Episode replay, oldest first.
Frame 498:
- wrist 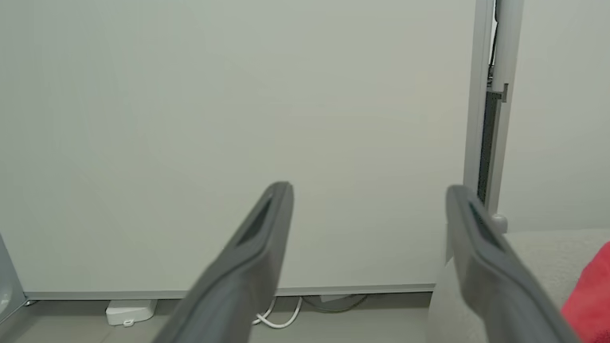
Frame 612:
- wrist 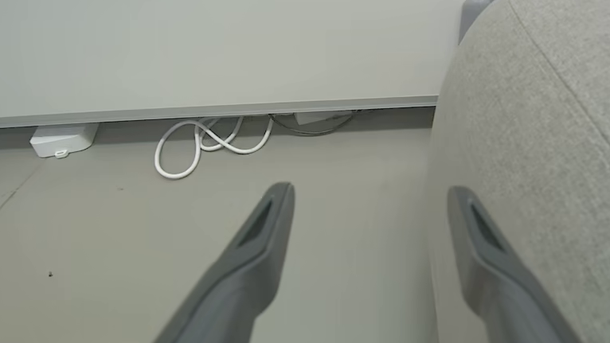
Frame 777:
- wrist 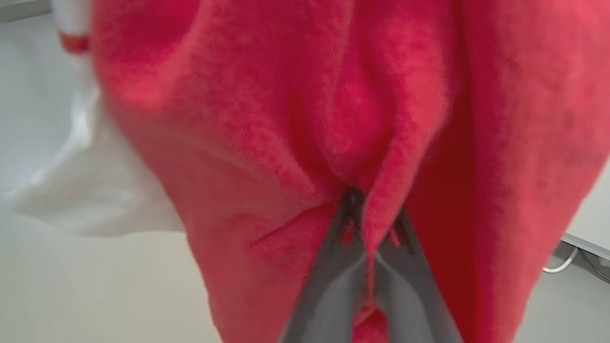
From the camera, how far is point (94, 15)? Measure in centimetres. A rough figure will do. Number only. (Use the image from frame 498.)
70

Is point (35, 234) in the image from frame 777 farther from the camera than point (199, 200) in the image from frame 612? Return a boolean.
true

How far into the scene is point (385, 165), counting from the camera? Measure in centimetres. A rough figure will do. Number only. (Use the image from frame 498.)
71

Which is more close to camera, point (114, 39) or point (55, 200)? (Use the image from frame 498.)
point (114, 39)

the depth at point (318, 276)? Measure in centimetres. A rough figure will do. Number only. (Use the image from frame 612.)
49

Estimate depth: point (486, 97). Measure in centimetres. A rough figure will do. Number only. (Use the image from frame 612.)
21

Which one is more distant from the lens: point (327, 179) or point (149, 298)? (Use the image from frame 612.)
point (327, 179)

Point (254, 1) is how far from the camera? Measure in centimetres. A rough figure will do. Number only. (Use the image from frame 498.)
65

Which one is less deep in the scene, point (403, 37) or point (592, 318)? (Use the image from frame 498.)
point (592, 318)

